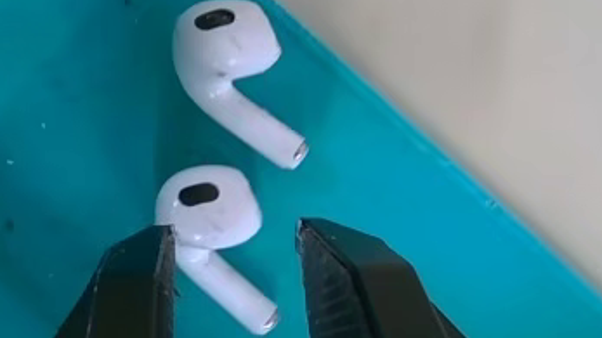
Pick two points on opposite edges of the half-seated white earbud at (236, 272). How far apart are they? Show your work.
Real size ≈ 3.2 cm
Endpoints: (187, 170), (265, 333)
Size in pixels = √((265 − 187)² + (333 − 170)²) = 181 px
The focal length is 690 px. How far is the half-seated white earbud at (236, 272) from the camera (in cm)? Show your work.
Distance from the camera = focal length × real size ÷ size in pixels = 690 × 3.2 ÷ 181 = 12.2 cm
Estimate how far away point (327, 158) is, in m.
0.128
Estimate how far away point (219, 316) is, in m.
0.128
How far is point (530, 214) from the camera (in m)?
0.132
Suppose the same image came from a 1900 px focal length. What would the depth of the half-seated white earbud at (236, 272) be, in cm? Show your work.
Distance from the camera = focal length × real size ÷ size in pixels = 1900 × 3.2 ÷ 181 = 33.6 cm
